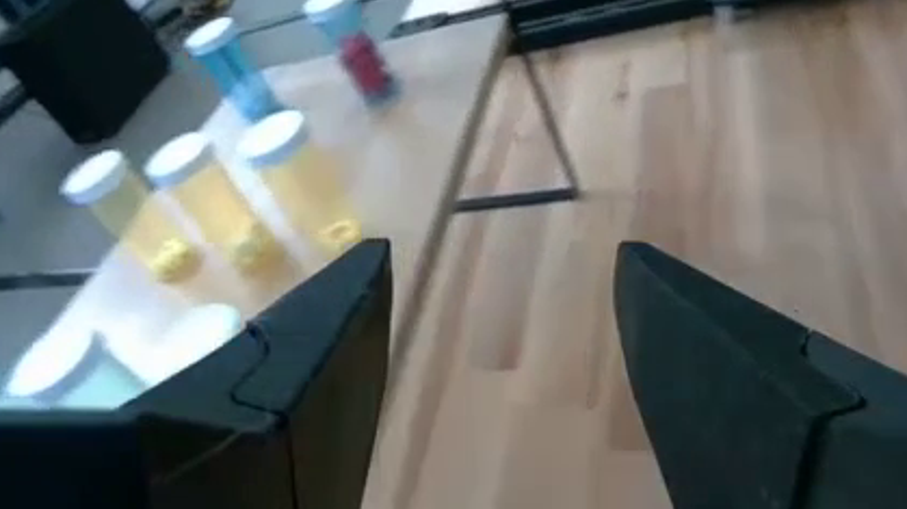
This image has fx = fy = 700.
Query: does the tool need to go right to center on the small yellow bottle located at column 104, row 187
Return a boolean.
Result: False
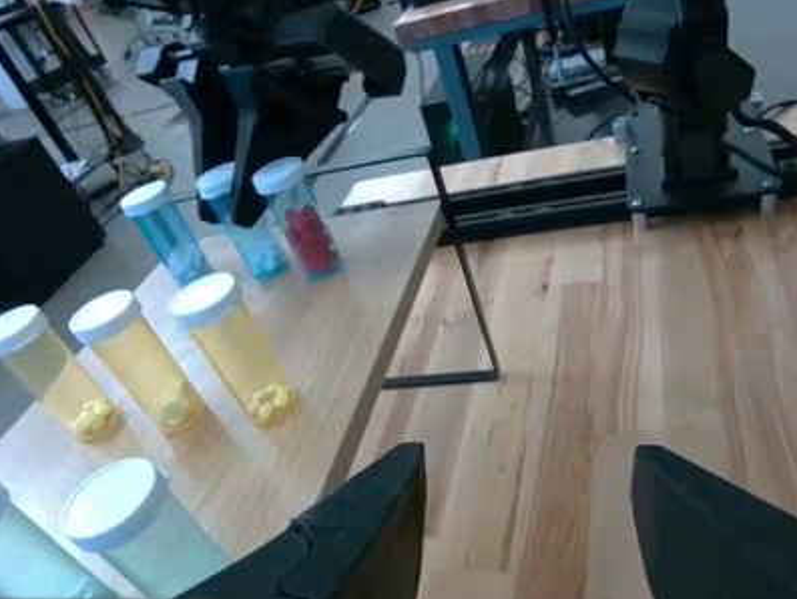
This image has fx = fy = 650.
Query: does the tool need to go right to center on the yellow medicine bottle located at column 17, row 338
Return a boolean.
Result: False
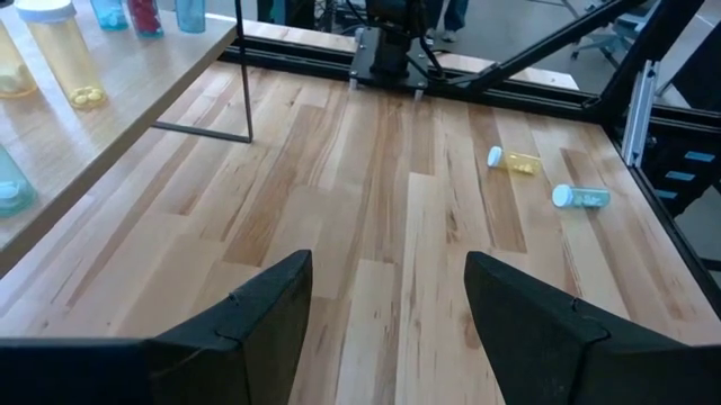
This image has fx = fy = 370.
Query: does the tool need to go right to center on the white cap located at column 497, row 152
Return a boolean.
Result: True
